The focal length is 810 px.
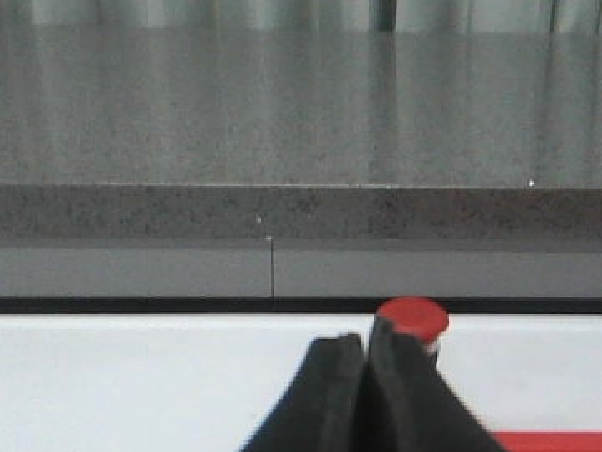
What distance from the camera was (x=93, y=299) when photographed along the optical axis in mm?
607

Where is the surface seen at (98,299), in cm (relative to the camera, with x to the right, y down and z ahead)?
(-14.5, 5.3, 60.7)

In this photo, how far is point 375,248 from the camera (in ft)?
1.869

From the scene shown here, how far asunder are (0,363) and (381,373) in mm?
479

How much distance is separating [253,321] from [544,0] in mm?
715

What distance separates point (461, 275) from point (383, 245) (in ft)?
0.206

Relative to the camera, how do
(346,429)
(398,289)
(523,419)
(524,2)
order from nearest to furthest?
(346,429) → (523,419) → (398,289) → (524,2)

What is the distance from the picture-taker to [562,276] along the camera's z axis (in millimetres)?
572

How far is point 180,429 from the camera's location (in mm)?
469

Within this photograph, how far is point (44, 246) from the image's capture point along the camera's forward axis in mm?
581

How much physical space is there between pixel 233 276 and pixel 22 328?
14.6 centimetres

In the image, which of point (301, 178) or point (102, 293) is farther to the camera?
point (102, 293)

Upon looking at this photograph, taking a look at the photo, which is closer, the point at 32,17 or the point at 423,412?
the point at 423,412

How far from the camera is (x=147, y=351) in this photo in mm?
547

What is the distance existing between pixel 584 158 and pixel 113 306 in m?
0.360

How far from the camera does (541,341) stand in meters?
0.545

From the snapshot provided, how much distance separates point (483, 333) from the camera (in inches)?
21.90

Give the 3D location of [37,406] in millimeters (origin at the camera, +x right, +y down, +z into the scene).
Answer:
(-152, 104, 493)

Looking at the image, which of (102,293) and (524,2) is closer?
(102,293)

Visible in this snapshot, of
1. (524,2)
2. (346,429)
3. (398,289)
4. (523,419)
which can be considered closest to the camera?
(346,429)

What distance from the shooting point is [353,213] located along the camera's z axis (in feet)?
1.808

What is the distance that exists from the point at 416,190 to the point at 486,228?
0.056m

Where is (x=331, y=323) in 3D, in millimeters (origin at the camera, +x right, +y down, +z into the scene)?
(22, 68, 573)
